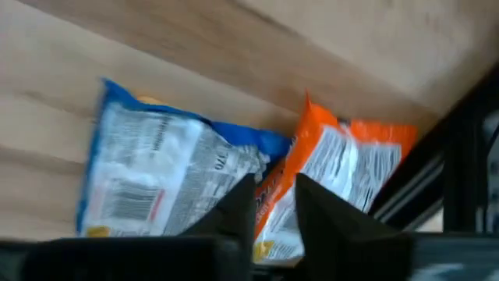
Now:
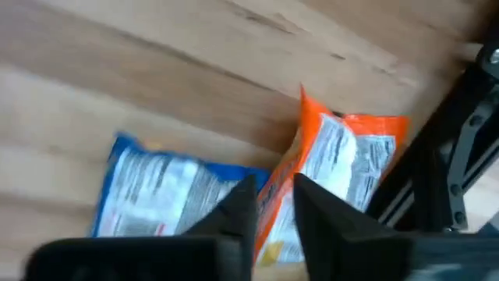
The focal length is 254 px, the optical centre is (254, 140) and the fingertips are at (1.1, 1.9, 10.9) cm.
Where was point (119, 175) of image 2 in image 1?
[110, 132]
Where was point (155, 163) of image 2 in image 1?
[152, 121]
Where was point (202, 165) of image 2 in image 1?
[208, 125]
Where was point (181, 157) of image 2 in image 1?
[182, 114]
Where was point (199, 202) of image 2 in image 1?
[203, 167]
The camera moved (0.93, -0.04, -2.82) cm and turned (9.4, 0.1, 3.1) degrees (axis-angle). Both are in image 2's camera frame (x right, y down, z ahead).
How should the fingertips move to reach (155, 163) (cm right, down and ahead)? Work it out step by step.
In image 1: (152, 121)
Lens distortion: small
Without the rotation = (152, 121) rotated by (-9.4, -0.1, -3.1) degrees = (151, 168)
Parallax in y = 168 - 163 = 5 px, too small to triangulate
Depth ~ 15.4 cm
Right of the camera = (x - centre x) * depth / focal length = (155 - 254) * 15.4 / 254 = -6.0 cm
Down from the camera = (y - centre y) * depth / focal length = (163 - 140) * 15.4 / 254 = 1.4 cm
From the fingertips = (right, down, depth) - fingertips = (-6.0, 1.4, 15.4) - (1.1, 1.9, 10.9) = (-7.1, -0.5, 4.5) cm
Between the fingers? no
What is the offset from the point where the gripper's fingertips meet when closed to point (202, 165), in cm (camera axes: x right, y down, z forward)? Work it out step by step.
In image 1: (208, 125)
Lens distortion: small
Without the rotation = (208, 125) rotated by (-9.4, -0.1, -3.1) degrees = (208, 169)
Parallax in x = 208 - 202 = 6 px, too small to triangulate
Depth ~ 16.9 cm
Right of the camera = (x - centre x) * depth / focal length = (202 - 254) * 16.9 / 254 = -3.5 cm
Down from the camera = (y - centre y) * depth / focal length = (165 - 140) * 16.9 / 254 = 1.7 cm
From the fingertips = (right, down, depth) - fingertips = (-3.5, 1.7, 16.9) - (1.1, 1.9, 10.9) = (-4.6, -0.2, 6.0) cm
Between the fingers? no
